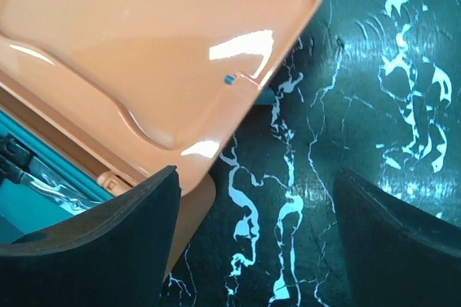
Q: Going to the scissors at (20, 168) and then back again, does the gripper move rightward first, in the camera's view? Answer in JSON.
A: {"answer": "no"}
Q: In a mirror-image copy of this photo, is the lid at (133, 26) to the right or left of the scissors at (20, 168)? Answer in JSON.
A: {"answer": "left"}
